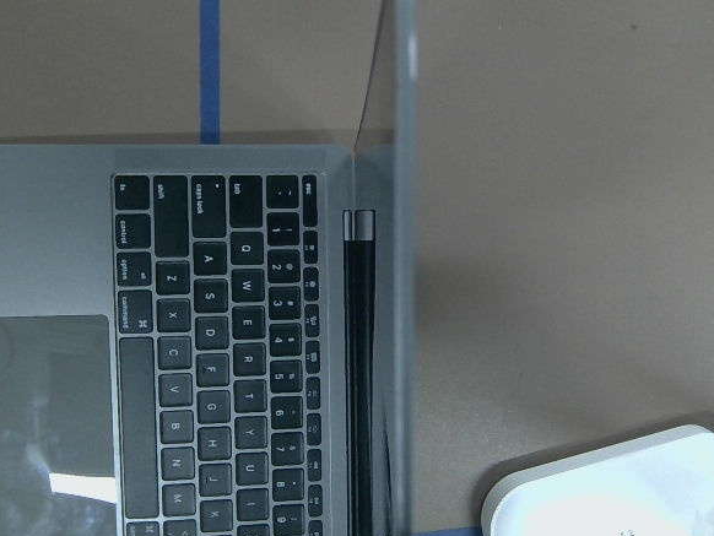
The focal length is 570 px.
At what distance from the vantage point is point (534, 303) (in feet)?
1.12

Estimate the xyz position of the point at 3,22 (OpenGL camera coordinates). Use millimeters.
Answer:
(-177, 123, -281)

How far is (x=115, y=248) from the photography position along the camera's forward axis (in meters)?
0.29

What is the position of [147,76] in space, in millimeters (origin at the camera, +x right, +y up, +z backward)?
(-109, 100, -295)

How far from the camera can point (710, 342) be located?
0.37 metres

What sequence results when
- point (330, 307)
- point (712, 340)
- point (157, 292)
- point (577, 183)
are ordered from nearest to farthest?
point (157, 292), point (330, 307), point (577, 183), point (712, 340)

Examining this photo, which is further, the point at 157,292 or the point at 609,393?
the point at 609,393

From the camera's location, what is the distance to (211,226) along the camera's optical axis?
0.978 feet

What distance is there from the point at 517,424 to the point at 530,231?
11.8 centimetres

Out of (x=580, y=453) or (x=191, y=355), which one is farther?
(x=580, y=453)

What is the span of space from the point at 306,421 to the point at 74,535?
0.14 meters

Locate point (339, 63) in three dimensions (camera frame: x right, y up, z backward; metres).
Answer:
(-0.010, 0.112, -0.312)

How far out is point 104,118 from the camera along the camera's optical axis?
292 mm

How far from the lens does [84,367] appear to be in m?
0.29

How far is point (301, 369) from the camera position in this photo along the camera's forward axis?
31.4 cm

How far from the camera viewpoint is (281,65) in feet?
1.00

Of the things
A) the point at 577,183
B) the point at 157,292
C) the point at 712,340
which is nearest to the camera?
the point at 157,292

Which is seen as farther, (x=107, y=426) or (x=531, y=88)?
(x=531, y=88)

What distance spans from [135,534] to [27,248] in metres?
0.16

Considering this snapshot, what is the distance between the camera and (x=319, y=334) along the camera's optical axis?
31.5 cm

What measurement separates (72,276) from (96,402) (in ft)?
0.22

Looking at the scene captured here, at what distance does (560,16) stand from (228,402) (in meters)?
0.29

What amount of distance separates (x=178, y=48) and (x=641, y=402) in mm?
344
